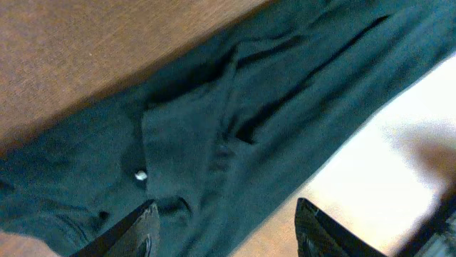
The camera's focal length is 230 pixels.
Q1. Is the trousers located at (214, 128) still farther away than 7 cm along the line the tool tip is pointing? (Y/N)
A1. Y

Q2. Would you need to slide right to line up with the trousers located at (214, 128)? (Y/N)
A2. N

